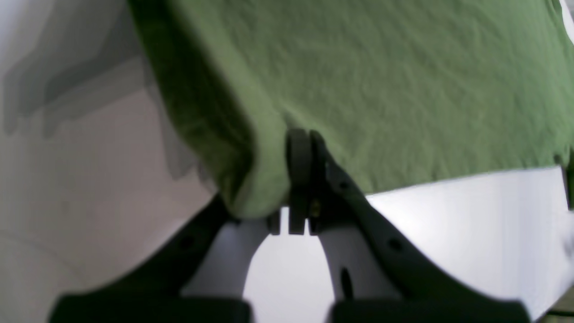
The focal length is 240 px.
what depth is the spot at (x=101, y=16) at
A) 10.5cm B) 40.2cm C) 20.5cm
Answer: A)
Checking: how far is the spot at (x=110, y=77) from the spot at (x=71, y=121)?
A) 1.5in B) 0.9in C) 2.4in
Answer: B)
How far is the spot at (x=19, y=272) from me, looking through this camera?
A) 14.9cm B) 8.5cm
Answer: B)
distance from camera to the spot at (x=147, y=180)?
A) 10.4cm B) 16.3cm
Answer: A)
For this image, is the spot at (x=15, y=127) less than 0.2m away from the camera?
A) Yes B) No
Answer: A)
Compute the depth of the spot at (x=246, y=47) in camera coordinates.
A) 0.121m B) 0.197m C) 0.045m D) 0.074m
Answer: A)
